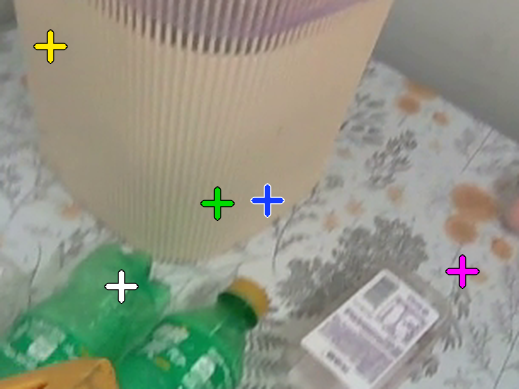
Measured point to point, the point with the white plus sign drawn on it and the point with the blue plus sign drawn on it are 131 mm apart.
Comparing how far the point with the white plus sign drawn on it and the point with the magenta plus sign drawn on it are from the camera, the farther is the point with the magenta plus sign drawn on it.
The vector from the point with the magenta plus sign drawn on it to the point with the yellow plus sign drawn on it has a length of 356 mm.
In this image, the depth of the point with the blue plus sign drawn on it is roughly 510 mm.
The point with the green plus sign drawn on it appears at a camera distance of 466 mm.
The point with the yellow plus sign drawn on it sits 430 mm from the camera.
